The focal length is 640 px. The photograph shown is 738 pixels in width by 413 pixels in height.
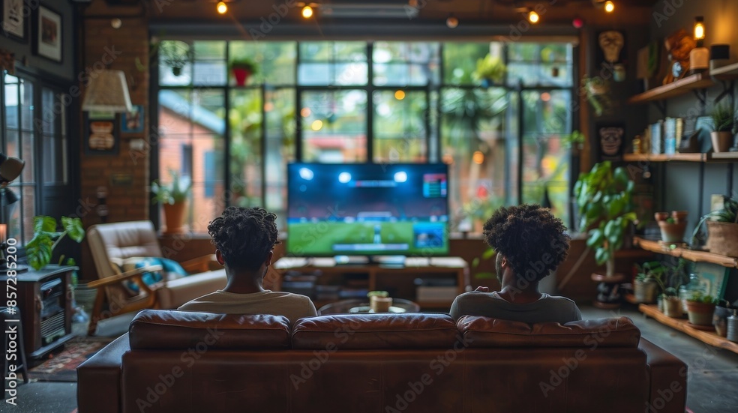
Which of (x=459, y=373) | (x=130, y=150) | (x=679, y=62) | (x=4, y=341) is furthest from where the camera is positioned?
(x=130, y=150)

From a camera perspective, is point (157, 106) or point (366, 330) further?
point (157, 106)

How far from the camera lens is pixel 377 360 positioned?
1.99 m

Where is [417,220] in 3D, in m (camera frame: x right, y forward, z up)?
(0.41, 5.41, -0.12)

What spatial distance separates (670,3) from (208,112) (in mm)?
4289

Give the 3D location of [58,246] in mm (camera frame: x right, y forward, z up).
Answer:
(-2633, 5393, -343)

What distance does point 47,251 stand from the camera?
4147mm

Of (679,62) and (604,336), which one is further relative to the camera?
(679,62)

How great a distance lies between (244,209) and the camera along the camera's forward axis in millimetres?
2475

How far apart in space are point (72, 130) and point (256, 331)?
4.51 meters

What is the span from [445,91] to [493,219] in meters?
4.34

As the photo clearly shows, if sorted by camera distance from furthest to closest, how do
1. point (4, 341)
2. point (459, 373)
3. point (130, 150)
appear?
point (130, 150), point (4, 341), point (459, 373)

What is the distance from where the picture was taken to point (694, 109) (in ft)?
16.4

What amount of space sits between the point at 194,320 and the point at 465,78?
5024mm

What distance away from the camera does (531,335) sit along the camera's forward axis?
204 centimetres

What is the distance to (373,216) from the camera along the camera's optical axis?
5398 millimetres

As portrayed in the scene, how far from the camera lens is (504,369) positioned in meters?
1.98

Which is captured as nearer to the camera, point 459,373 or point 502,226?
point 459,373

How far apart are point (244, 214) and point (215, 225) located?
0.12 m

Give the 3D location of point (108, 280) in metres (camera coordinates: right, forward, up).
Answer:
(-1.84, 4.50, -0.52)

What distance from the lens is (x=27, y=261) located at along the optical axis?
416 cm

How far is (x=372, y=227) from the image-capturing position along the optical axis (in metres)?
5.41

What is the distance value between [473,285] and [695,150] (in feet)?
7.46
